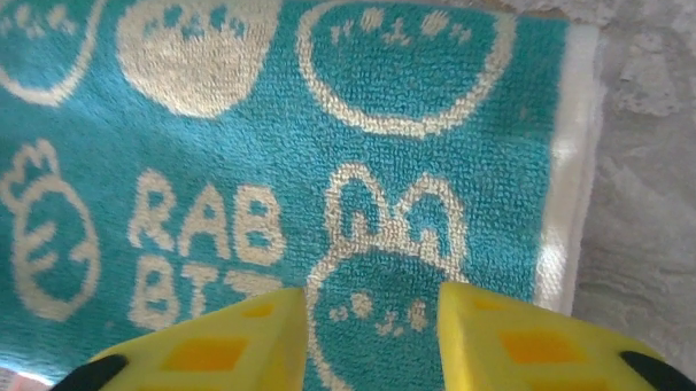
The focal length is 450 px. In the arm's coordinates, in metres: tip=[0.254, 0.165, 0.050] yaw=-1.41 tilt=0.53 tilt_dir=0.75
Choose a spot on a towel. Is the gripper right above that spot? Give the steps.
Towel: at (209, 153)
Where the gripper would land: (397, 276)
Gap right in the image ≈ -0.056 m
Gap up in the image ≈ 0.031 m
Image right, in the arm's axes = (cos(yaw), sin(yaw)) = (cos(-1.41), sin(-1.41)) = (0.160, -0.987)
Image up, in the arm's axes = (-sin(yaw), cos(yaw)) = (0.987, 0.160)
Move = gap right × image right + gap up × image up = -0.056 × (0.160, -0.987) + 0.031 × (0.987, 0.160) = (0.022, 0.060) m
Goal = tip + move = (0.254, 0.165) + (0.022, 0.060) = (0.276, 0.225) m
Distance to move = √(0.022² + 0.060²) = 0.064 m
Lined up (within 0.02 m)? 0.064 ≥ 0.02, so no
